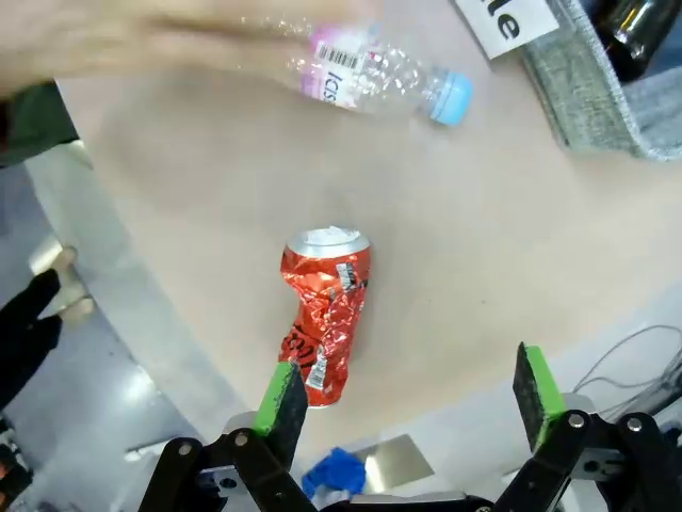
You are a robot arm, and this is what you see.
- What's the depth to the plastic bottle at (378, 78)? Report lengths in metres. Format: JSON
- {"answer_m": 0.195}
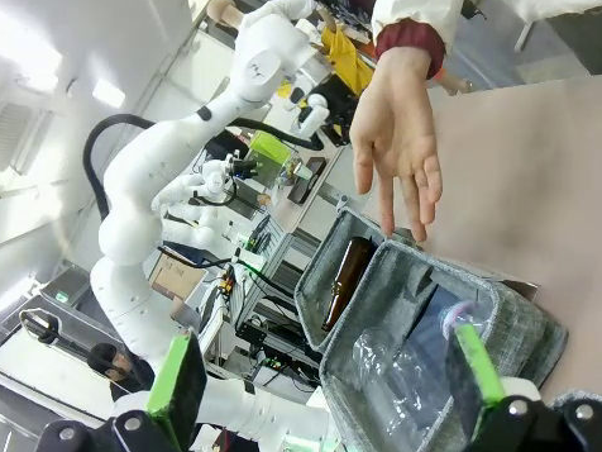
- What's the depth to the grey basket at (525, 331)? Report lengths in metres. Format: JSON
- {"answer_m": 0.369}
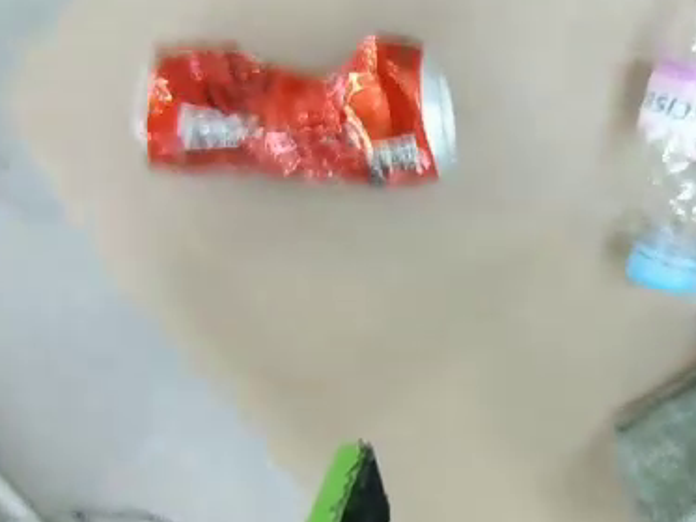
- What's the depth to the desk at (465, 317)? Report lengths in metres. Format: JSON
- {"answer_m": 0.320}
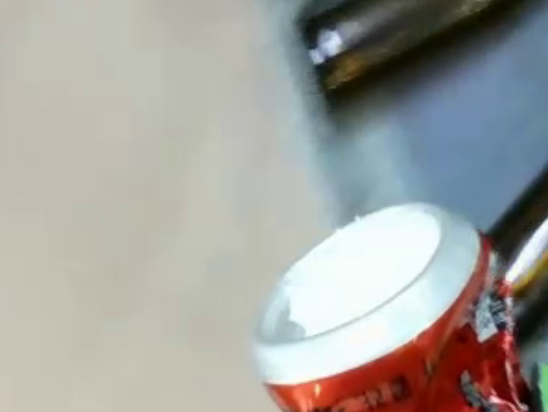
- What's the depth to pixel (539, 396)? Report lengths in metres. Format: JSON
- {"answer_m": 0.119}
